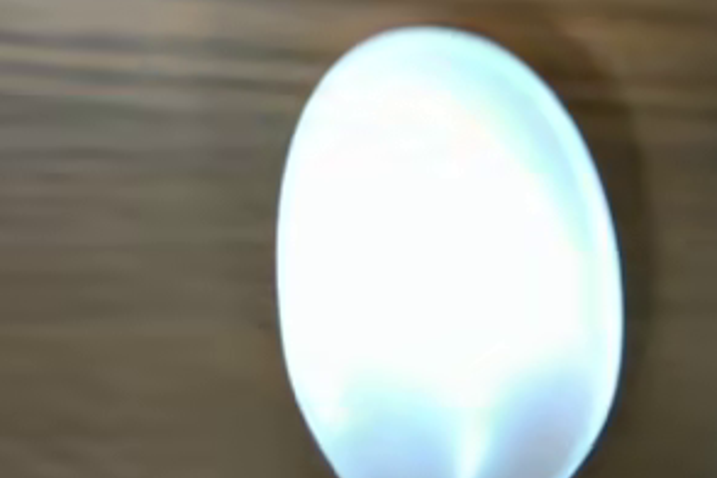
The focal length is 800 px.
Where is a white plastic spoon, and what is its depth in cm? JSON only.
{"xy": [447, 252], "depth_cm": 7.2}
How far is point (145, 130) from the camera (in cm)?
7.7
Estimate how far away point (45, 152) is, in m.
0.078
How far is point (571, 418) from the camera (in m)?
0.082
